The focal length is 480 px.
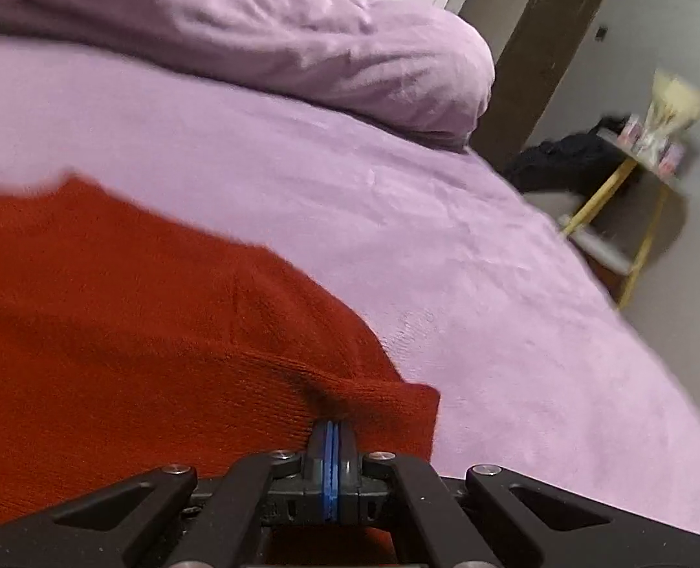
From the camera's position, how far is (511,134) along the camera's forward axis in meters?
3.021

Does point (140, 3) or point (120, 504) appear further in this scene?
point (140, 3)

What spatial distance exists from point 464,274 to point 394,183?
145mm

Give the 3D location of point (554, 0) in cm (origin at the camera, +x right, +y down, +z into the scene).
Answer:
(149.9, -210.0, 285.2)

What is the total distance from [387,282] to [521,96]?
325.9 centimetres

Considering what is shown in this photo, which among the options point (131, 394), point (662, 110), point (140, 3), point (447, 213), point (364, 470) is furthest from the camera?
point (662, 110)

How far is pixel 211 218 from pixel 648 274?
204.0 centimetres

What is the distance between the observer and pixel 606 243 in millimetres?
1879

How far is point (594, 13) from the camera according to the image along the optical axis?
244.4cm

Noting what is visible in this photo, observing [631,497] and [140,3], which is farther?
[140,3]

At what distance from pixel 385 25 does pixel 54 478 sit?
723mm

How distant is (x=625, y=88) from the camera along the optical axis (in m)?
2.118

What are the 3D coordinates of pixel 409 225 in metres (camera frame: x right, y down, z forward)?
(0.044, -0.043, 0.355)

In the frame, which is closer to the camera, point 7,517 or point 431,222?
point 7,517

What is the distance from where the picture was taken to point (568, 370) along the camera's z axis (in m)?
0.274

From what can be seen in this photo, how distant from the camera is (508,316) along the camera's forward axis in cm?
29.6

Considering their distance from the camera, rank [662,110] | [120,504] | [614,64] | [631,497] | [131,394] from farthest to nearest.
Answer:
[614,64] → [662,110] → [631,497] → [131,394] → [120,504]

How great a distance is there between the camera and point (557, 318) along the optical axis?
13.00 inches

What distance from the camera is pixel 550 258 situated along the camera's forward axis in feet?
1.465

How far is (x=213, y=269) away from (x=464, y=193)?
36.0cm

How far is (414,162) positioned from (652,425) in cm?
36.4

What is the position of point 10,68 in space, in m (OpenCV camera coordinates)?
(-0.338, -0.227, 0.361)

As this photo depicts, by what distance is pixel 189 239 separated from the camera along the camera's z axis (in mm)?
208
